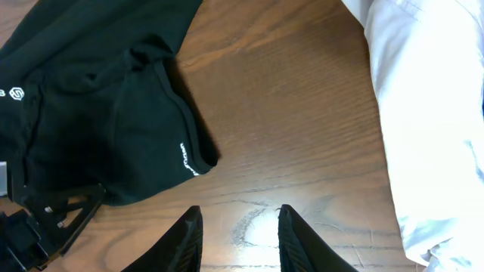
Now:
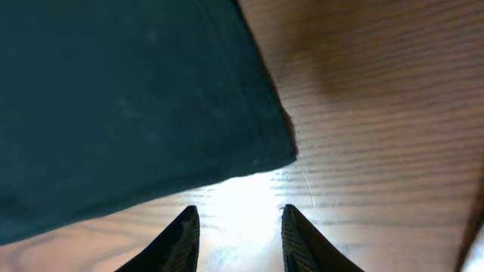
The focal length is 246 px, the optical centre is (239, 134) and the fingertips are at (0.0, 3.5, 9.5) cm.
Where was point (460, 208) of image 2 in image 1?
[380, 158]
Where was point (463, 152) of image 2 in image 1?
[367, 122]
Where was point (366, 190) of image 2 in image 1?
[325, 155]
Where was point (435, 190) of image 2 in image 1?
[361, 149]
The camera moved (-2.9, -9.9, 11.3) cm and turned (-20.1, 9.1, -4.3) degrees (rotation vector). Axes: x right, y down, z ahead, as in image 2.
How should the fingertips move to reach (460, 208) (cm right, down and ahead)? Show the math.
Same point in image 1: (380, 158)
Lens distortion: small
Without the rotation = (380, 158) rotated by (20.1, -9.1, 4.3) degrees = (335, 80)
Shift in y = 80 - 208 = -128 px
Pixels from centre = 80 - 134 = -54 px
Depth = (focal length * move down - pixels from centre * move ahead) / shift = (246 * (-9.9) - (-54) * 11.3) / (-128) = (-2435.4 - (-610.2)) / (-128) = -1825.2 / (-128) = 14.3 cm
Right of the camera ≈ 13.0 cm
Down from the camera ≈ 4.4 cm
Offset = (right, down, depth) - fingertips = (13.0, 4.4, 14.3) - (0.0, 3.5, 9.5) = (13.0, 0.9, 4.8) cm
Is that point where the fingertips would close? no
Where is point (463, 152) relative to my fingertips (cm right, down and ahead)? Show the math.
Same point in image 1: (367, 122)
Lens distortion: small
Without the rotation = (367, 122) rotated by (20.1, -9.1, 4.3) degrees = (332, 43)
Shift in x = 332 - 463 = -131 px
Pixels from centre = 332 - 239 = 93 px
Depth = (focal length * move right - pixels from centre * move ahead) / shift = (246 * (-2.9) - 93 * 11.3) / (-131) = (-713.4 - 1050.9) / (-131) = -1764.3 / (-131) = 13.5 cm
Right of the camera ≈ 12.5 cm
Down from the camera ≈ 1.0 cm
Offset = (right, down, depth) - fingertips = (12.5, 1.0, 13.5) - (0.0, 3.5, 9.5) = (12.5, -2.5, 4.0) cm
Is that point where the fingertips would close? no
